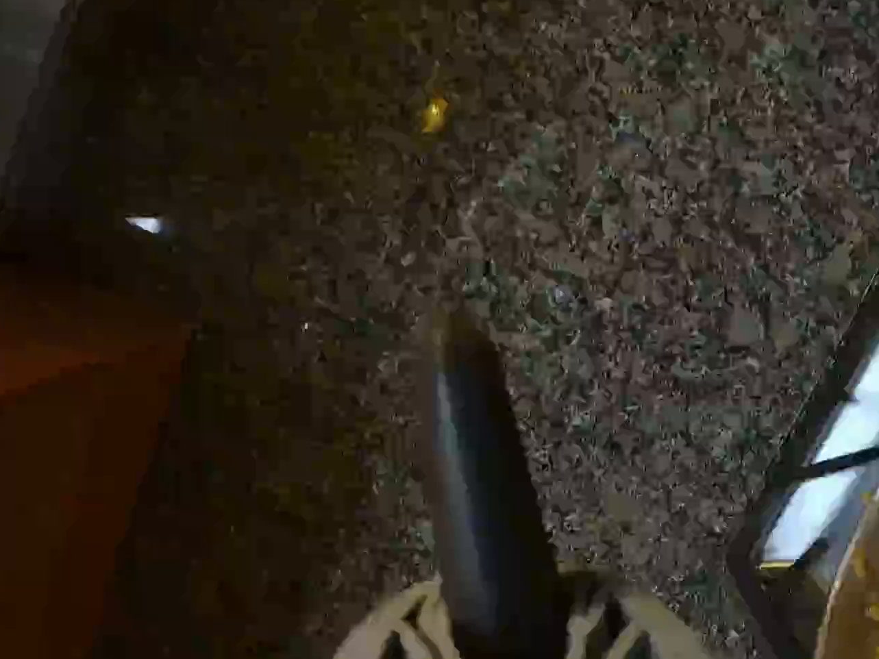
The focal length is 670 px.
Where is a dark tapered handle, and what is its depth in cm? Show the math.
Location: (497, 562)
Opposite edges: (437, 555), (543, 528)
Span in the image = sqrt((543 - 437)^2 + (555 - 528)^2) = 109 px
Real span ≈ 1.8 cm
Distance = focal length * real span / span in the image = 670 * 1.8 / 109 = 11.1 cm
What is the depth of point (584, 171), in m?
0.483
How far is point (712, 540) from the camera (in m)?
0.549
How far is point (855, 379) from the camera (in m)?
0.432
